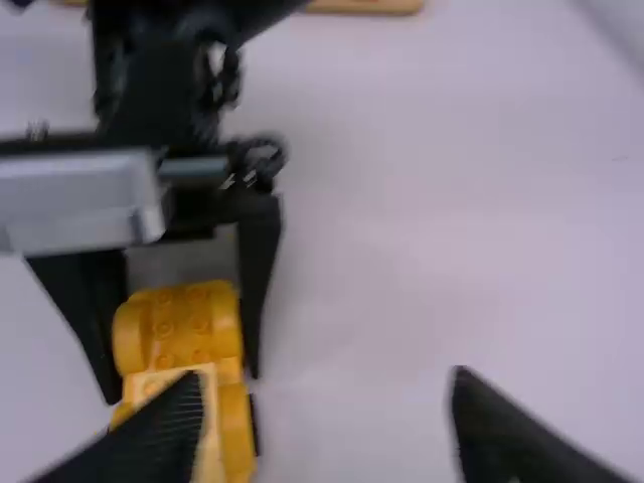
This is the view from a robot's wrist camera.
Order point 42,209 and point 474,155 by distance to the camera: which is closest?
Answer:
point 42,209
I'd like the distance from the camera to point 382,335. (Unit: cm) No need to be exact.
Answer:
22
Estimate how far point 550,89 lies from point 308,335 in the physical scene. (Unit: cm) No need to be exact.
Answer:
33
Which sits in front relative to the camera, point 308,335 or point 550,89?
Answer:
point 308,335
From this vantage point, how far off is point 385,451? (Unit: cm) No need to be exact.
Answer:
19
how far point 364,368 from point 474,155
(Unit: cm) No need to be exact.
Answer:
19
i need the depth for point 364,368
(Unit: cm) No need to be exact.
Answer:
21
